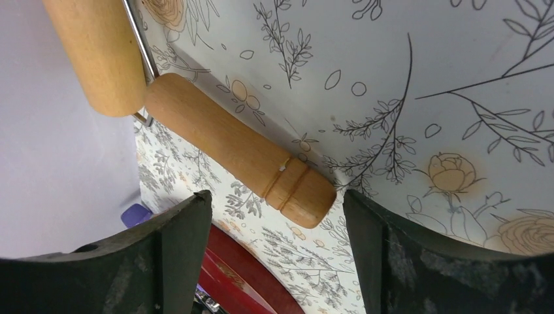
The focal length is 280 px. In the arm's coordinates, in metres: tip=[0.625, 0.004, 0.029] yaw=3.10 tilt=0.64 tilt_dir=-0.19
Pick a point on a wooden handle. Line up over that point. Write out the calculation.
Wooden handle: at (279, 178)
Going straight down, the gripper lands at: (278, 195)
Offset right in the picture ≈ 0.001 m
Offset up in the picture ≈ 0.012 m
Picture right, in the arm's axes = (cos(yaw), sin(yaw)) = (cos(3.10), sin(3.10)) = (-0.999, 0.042)
Picture up, in the arm's axes = (-sin(yaw), cos(yaw)) = (-0.042, -0.999)
Move = offset right · picture right + offset up · picture up = 0.001 · (-0.999, 0.042) + 0.012 · (-0.042, -0.999) = (-0.002, -0.012) m
Target = tip + move = (0.625, 0.004) + (-0.002, -0.012) = (0.623, -0.008) m
Distance to move = √((-0.002)² + (-0.012)²) = 0.012 m
Lined up to begin with (within 0.02 m)? 0.012 < 0.02, so yes
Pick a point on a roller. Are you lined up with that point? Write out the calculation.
Roller: at (91, 23)
Going straight down, the gripper lands at: (278, 195)
Offset right in the picture ≈ -0.108 m
Offset up in the picture ≈ 0.069 m
Picture right, in the arm's axes = (cos(yaw), sin(yaw)) = (cos(3.10), sin(3.10)) = (-0.999, 0.042)
Picture up, in the arm's axes = (-sin(yaw), cos(yaw)) = (-0.042, -0.999)
Move = offset right · picture right + offset up · picture up = -0.108 · (-0.999, 0.042) + 0.069 · (-0.042, -0.999) = (0.105, -0.073) m
Target = tip + move = (0.625, 0.004) + (0.105, -0.073) = (0.730, -0.069) m
Distance to move = √(0.105² + (-0.073)²) = 0.128 m
Lined up (within 0.02 m)? 0.128 ≥ 0.02, so no
